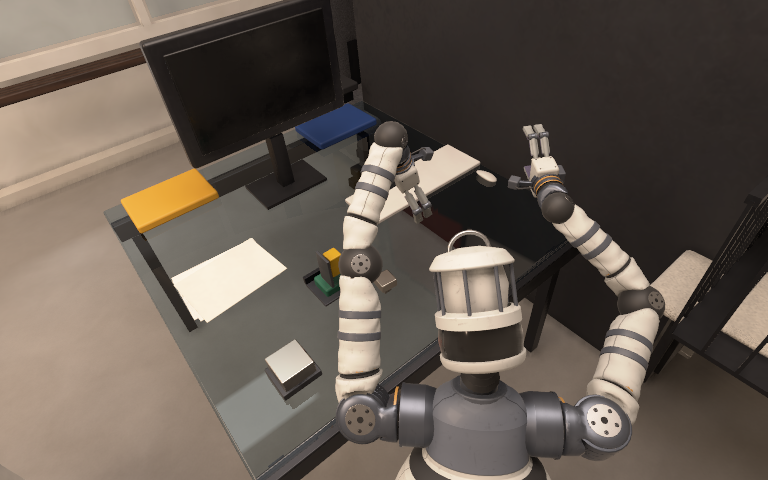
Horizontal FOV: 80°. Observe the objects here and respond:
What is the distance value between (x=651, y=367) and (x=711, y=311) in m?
0.655

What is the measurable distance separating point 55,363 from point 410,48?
2159 mm

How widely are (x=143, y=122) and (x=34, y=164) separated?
0.750 meters

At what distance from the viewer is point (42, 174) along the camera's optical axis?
3.131m

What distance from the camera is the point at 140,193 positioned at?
1.719 metres

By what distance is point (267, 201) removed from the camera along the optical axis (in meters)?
1.669

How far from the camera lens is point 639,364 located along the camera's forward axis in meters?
0.879

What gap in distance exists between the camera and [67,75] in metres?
2.448

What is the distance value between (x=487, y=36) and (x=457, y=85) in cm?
26.4

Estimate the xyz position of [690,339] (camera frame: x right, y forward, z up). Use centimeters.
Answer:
(78.1, 116.0, -25.3)

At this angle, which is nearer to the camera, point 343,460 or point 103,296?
point 343,460

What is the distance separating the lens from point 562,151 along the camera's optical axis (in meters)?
1.617

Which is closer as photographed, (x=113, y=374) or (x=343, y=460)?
(x=343, y=460)

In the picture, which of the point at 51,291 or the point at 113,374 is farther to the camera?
the point at 51,291

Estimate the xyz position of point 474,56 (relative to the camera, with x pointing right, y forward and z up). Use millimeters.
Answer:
(343, 1726, 696)

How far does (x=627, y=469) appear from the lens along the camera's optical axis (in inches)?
63.64

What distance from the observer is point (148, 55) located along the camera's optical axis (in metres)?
1.219

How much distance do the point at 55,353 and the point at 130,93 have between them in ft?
6.377

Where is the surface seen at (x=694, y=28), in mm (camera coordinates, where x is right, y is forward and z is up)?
(771, 1130, 525)

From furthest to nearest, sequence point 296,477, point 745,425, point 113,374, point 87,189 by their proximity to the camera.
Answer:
point 87,189
point 113,374
point 745,425
point 296,477

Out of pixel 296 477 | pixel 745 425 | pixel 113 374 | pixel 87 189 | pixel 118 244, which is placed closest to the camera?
pixel 296 477

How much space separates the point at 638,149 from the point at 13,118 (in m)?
3.513

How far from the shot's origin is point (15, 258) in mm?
2654
